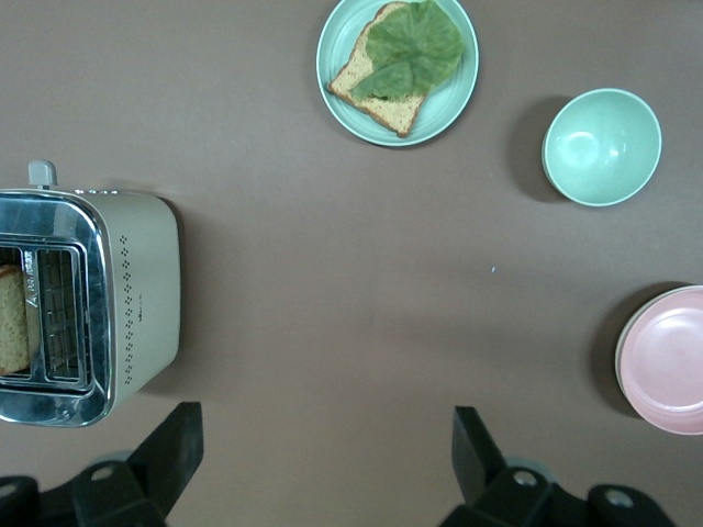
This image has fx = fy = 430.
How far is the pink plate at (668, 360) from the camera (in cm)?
58.3
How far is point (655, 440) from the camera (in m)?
0.603
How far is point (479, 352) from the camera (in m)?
0.595
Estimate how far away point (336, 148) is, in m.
0.559
